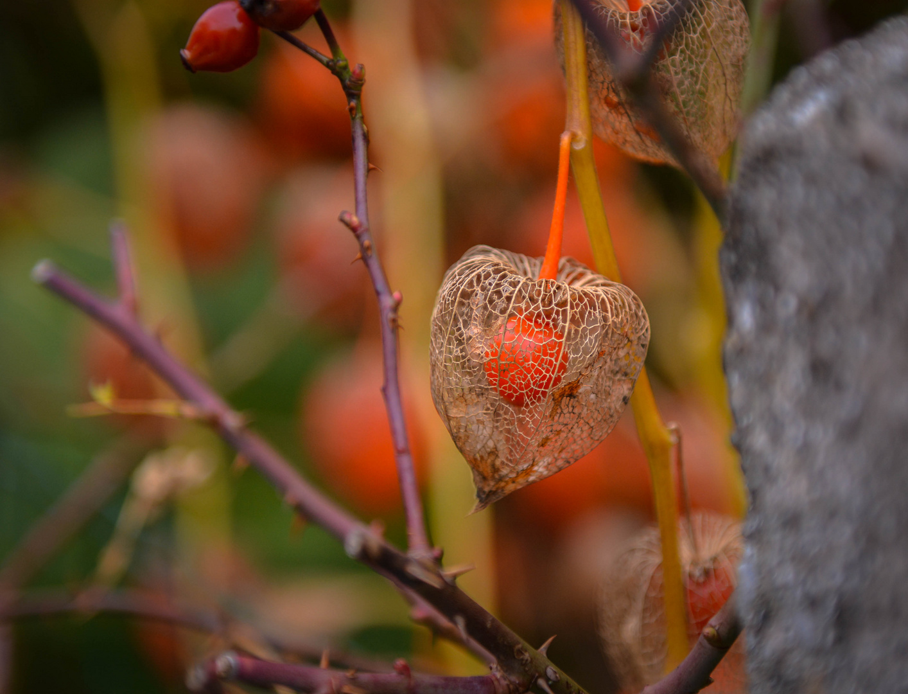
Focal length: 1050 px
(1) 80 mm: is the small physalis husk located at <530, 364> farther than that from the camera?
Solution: yes
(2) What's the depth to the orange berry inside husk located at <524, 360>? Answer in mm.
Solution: ~189 mm
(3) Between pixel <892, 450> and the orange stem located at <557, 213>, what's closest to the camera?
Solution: pixel <892, 450>
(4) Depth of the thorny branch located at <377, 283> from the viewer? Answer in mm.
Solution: ~200 mm
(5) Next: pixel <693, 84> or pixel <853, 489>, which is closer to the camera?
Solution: pixel <853, 489>
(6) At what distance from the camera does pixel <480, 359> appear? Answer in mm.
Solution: ~190 mm
